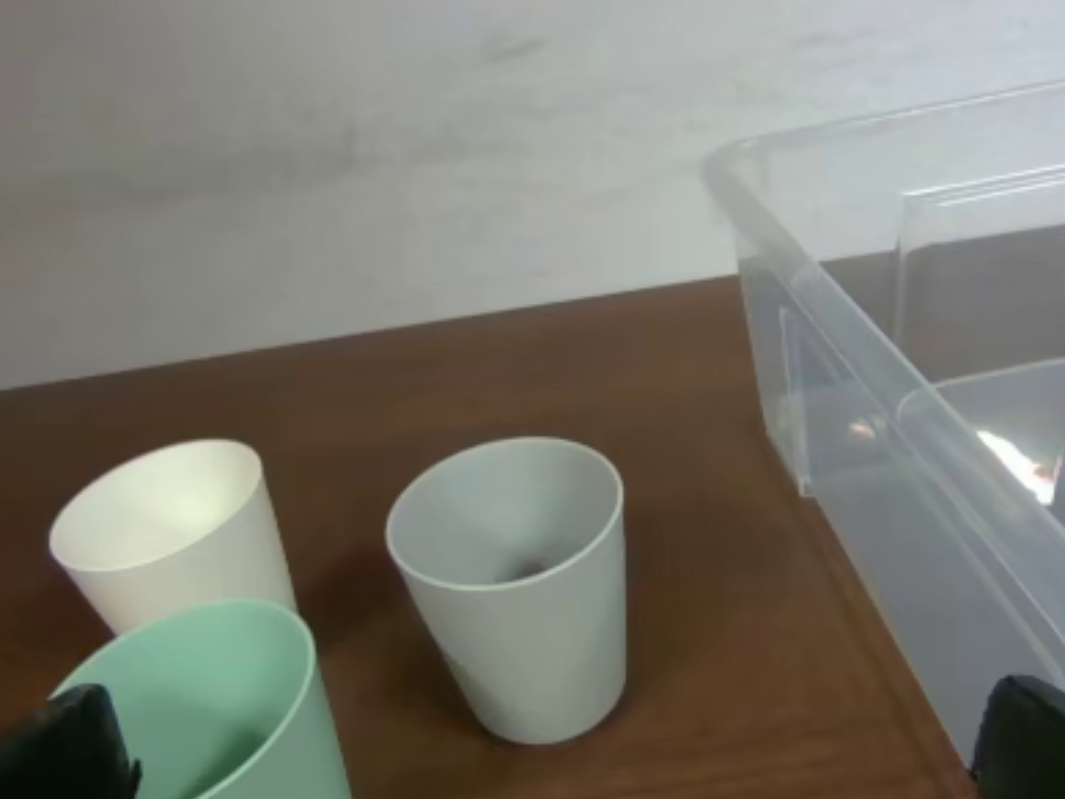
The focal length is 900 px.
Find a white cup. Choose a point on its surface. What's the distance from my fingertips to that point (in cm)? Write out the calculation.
Where the fingertips would meet: pixel (554, 729), depth ≈ 9.5 cm
White cup: pixel (509, 550), depth ≈ 33.1 cm
Ahead = object depth - fingertip depth = 33.1 - 9.5 = 23.6 cm
Right of the fingertips ≈ -1.9 cm
Down from the fingertips ≈ 1.7 cm
Total distance = √(ahead² + right² + down²) = √(23.6² + (-1.9)² + 1.7²) = 23.7 cm
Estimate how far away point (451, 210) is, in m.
0.599
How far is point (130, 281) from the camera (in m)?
0.624
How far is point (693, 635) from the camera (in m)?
0.337
